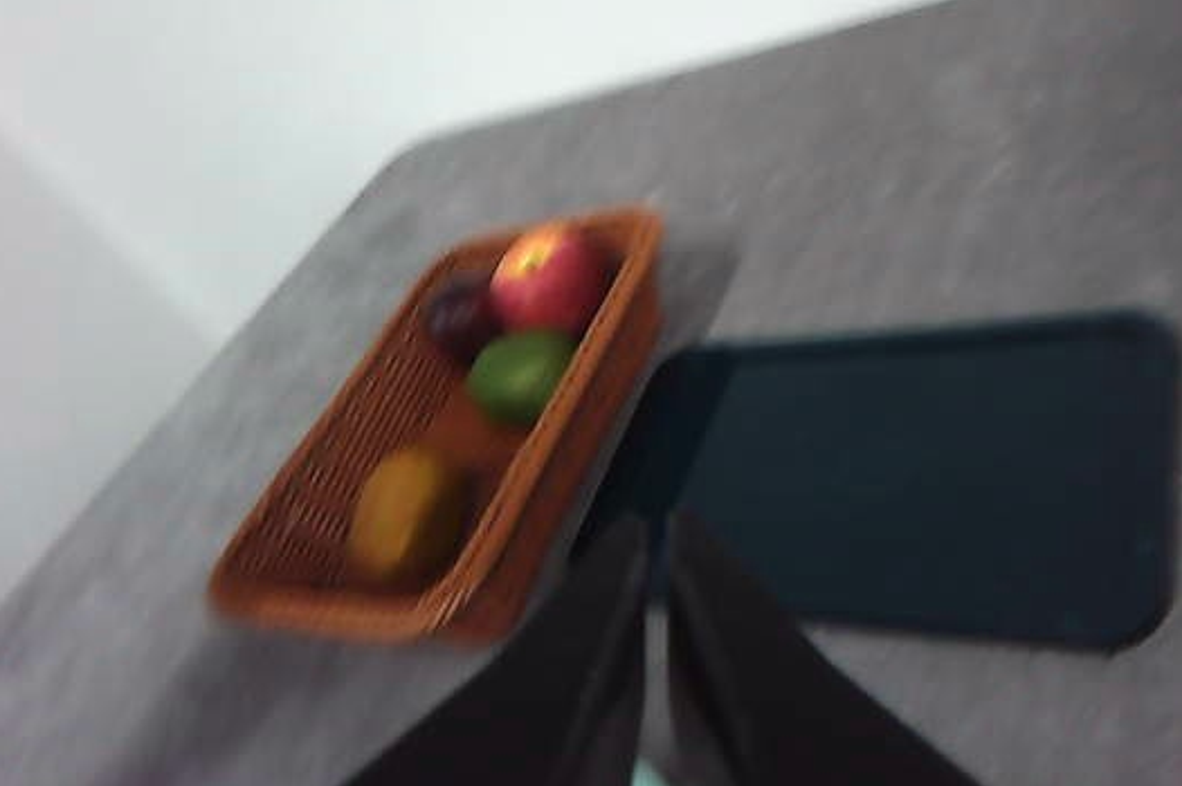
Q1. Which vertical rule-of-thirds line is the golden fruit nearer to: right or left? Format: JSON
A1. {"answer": "left"}

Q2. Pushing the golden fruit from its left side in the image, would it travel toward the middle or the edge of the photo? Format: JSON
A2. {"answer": "the middle"}

